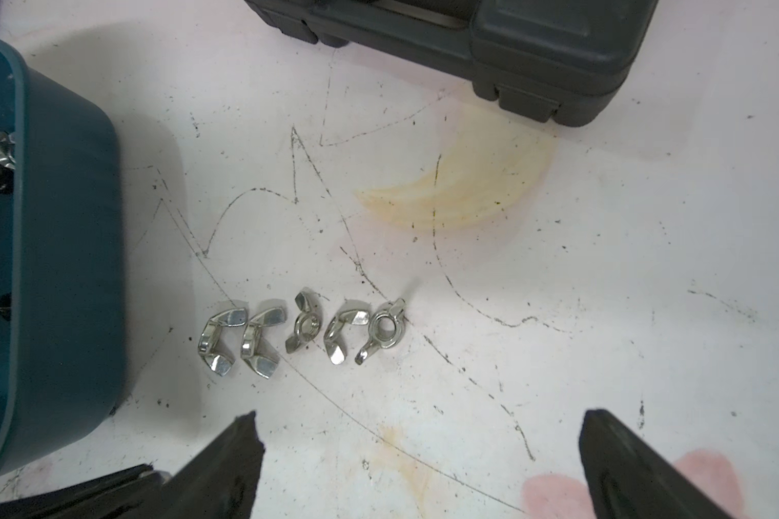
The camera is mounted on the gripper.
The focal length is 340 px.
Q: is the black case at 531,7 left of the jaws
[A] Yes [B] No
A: [B]
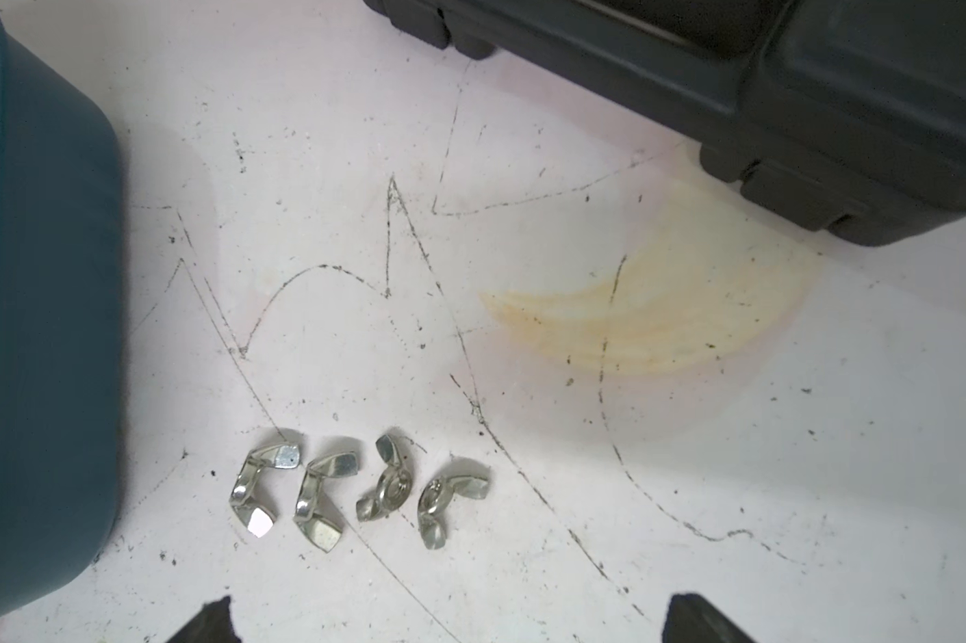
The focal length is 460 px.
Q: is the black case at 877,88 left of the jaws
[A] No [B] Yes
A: [A]
